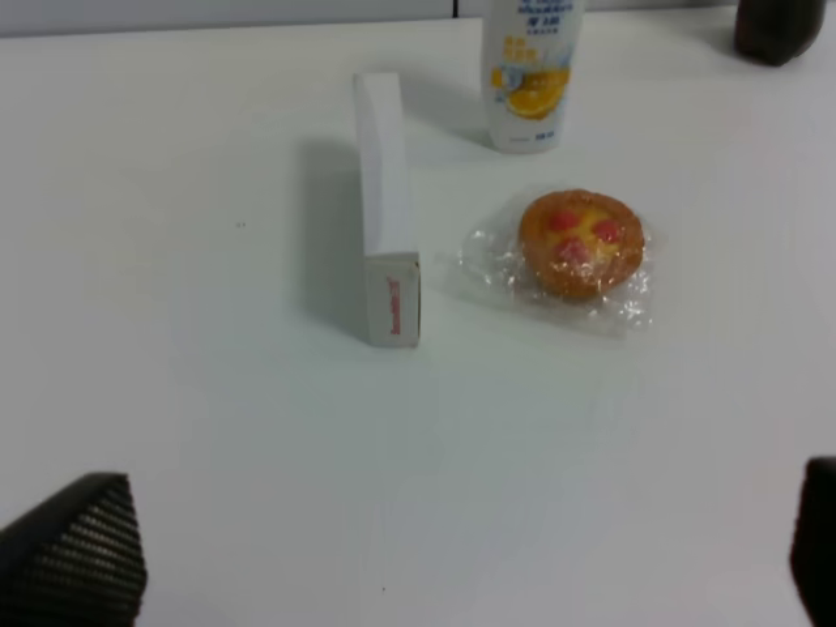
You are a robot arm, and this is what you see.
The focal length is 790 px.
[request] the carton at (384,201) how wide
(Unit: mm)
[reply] 26 millimetres
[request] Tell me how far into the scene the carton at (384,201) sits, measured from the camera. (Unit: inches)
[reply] 16.3 inches
